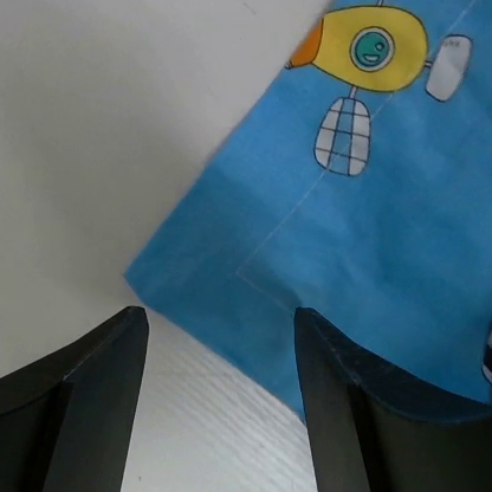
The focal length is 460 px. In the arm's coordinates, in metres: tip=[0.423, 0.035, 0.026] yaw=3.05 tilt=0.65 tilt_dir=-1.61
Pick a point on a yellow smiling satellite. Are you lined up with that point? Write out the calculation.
Yellow smiling satellite: pixel (369, 49)
Going straight down, the gripper lands at: (217, 312)
Gap right in the picture ≈ 0.043 m
Gap up in the picture ≈ 0.079 m
Picture right, in the arm's axes = (cos(yaw), sin(yaw)) = (cos(3.05), sin(3.05)) = (-0.996, 0.091)
Picture up, in the arm's axes = (-sin(yaw), cos(yaw)) = (-0.091, -0.996)
Move = gap right * picture right + gap up * picture up = 0.043 * (-0.996, 0.091) + 0.079 * (-0.091, -0.996) = (-0.050, -0.075) m
Goal = tip + move = (0.423, 0.035) + (-0.050, -0.075) = (0.373, -0.040) m
Distance to move = sqrt((-0.050)^2 + (-0.075)^2) = 0.090 m
Lined up (within 0.02 m)? 0.090 >= 0.02, so no
